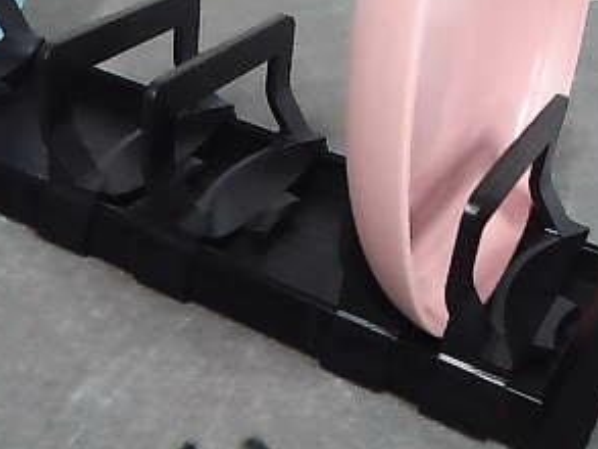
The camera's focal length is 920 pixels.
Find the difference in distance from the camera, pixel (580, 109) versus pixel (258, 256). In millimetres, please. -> 174
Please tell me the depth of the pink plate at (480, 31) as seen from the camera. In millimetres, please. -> 357
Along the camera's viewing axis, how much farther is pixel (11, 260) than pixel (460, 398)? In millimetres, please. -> 46
